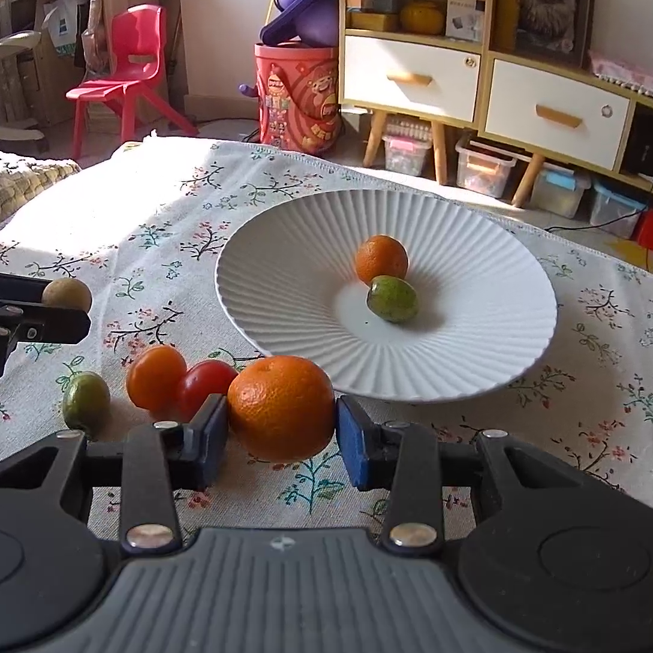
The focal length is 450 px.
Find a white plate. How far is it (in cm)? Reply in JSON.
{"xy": [292, 293], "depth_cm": 28.7}
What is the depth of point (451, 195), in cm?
114.9
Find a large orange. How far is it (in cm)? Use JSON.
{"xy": [282, 399], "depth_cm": 13.2}
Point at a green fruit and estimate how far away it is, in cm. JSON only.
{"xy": [392, 298], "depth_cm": 26.9}
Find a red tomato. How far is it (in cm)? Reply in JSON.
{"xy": [209, 377], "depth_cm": 22.1}
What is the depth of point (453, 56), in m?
0.929
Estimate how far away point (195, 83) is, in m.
1.668
